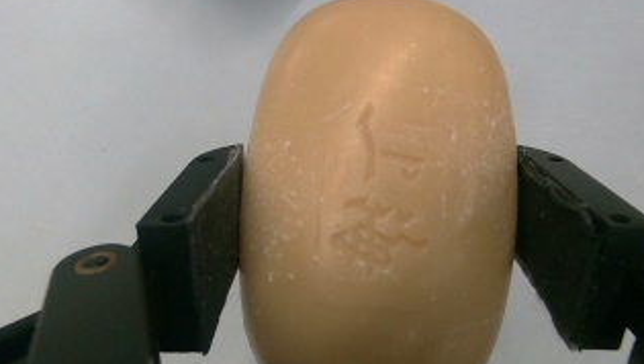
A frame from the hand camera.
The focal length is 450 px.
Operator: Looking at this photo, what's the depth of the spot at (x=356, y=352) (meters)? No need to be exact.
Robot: Approximately 0.08 meters.
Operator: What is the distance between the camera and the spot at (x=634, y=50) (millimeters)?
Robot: Somewhere near 191 millimeters.
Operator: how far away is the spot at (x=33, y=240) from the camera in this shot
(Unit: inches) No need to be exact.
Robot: Roughly 8 inches from the viewpoint.
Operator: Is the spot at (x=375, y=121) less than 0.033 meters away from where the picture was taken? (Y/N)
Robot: N.
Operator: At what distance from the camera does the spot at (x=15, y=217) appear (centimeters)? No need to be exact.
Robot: The depth is 21 centimeters.
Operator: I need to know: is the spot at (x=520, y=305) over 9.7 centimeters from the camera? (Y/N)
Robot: Y.
